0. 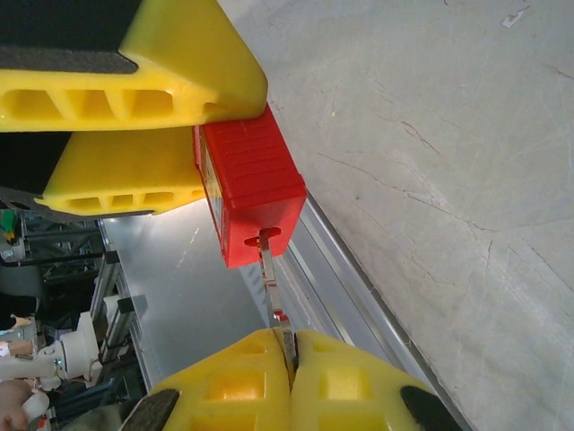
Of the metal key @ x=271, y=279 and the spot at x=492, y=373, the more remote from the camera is the spot at x=492, y=373.
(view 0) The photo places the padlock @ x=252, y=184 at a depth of 8.4cm.
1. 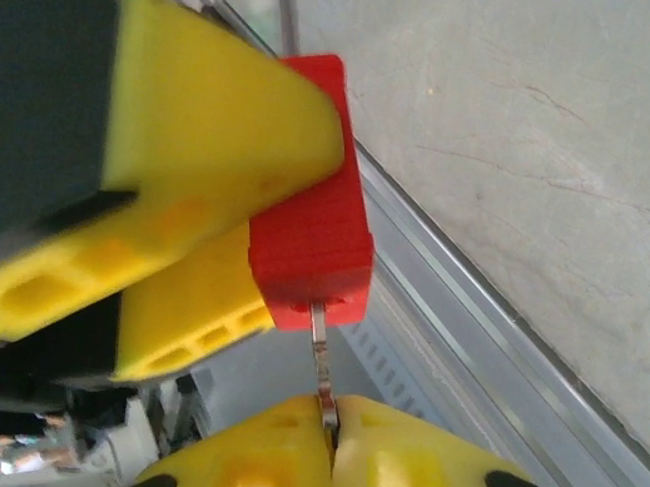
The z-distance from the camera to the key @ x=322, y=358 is 9.2cm.
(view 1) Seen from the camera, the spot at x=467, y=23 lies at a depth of 24.5cm.
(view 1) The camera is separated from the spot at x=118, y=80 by 6.7cm.
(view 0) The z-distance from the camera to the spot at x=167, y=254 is 53.3cm.
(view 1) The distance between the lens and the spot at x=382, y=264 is 33.3cm.
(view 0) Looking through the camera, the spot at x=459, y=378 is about 20.4cm away.
